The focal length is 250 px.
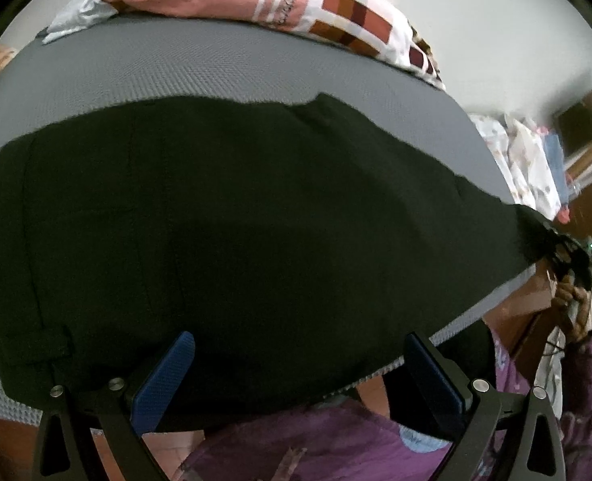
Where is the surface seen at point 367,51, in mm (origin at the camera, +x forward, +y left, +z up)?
(371, -137, 376)

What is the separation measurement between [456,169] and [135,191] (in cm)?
43.2

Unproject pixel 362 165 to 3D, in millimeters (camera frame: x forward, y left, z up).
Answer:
(189, -53, 61)

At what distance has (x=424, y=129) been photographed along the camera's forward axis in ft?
1.133

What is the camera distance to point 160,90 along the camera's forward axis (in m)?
0.174

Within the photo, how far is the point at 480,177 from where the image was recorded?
39.9 centimetres

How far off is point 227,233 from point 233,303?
3.6cm

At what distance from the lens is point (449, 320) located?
19.3cm

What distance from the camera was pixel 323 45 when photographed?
0.338 metres

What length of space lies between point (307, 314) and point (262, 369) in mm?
38

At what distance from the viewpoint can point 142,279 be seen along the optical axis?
0.322 ft

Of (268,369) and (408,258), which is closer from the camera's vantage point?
(268,369)

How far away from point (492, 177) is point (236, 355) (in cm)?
64.6

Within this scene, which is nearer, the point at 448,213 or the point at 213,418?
the point at 213,418

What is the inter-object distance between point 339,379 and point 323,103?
0.741 ft

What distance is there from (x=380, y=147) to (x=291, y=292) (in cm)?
17.6

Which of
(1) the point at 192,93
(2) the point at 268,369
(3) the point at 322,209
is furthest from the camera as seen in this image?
(1) the point at 192,93

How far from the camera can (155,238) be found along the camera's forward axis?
0.349 ft

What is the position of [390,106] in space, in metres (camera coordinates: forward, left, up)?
(0.323, -0.143, 0.208)

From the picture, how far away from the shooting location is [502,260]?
0.930ft

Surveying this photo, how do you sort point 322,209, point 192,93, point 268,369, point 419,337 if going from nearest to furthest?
point 419,337
point 268,369
point 322,209
point 192,93

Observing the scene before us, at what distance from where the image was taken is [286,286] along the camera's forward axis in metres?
0.130

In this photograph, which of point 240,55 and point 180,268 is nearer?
point 180,268
